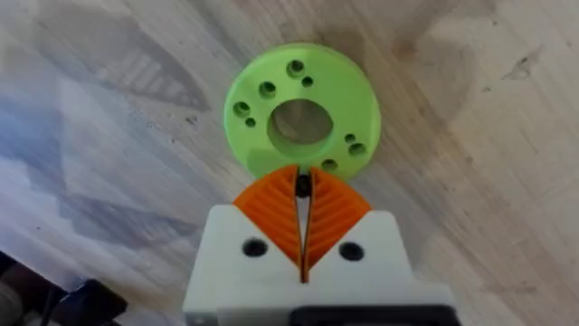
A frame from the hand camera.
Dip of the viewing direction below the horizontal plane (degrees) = 57
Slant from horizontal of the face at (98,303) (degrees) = 46
